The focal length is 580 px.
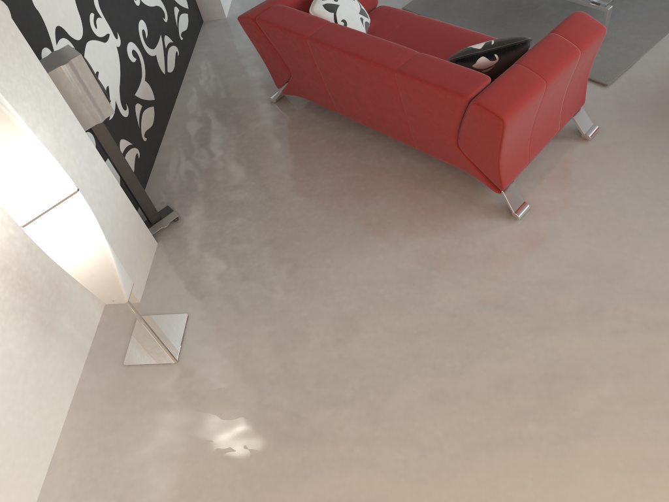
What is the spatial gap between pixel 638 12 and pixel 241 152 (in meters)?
2.80

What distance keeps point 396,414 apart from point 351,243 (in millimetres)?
971

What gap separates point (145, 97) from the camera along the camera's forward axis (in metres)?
3.71

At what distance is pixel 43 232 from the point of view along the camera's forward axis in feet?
6.75

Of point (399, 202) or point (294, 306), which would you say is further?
point (399, 202)

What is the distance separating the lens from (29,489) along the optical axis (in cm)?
244

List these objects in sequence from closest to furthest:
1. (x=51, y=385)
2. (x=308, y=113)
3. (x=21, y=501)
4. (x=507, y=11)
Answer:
1. (x=21, y=501)
2. (x=51, y=385)
3. (x=308, y=113)
4. (x=507, y=11)

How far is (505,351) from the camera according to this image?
2541mm

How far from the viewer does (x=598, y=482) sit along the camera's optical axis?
2154mm

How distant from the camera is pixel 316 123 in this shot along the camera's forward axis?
3742mm

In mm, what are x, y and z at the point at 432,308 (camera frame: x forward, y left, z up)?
(2739, -465, -270)

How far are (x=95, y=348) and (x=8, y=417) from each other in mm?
614

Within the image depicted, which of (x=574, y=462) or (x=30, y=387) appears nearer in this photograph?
(x=574, y=462)

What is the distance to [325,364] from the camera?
265 centimetres

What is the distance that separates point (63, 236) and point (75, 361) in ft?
3.10

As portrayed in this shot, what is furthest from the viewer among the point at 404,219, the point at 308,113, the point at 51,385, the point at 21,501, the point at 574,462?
the point at 308,113

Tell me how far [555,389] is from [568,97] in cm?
153

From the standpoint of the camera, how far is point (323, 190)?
3350 millimetres

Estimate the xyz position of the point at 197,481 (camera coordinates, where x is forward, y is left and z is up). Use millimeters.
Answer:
(2416, 571, -960)

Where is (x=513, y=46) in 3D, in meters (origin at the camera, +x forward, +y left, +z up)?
(2.74, -0.85, 0.97)

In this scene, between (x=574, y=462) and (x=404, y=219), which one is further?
(x=404, y=219)

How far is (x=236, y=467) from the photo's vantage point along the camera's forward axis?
2426 mm

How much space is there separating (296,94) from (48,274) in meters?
1.84
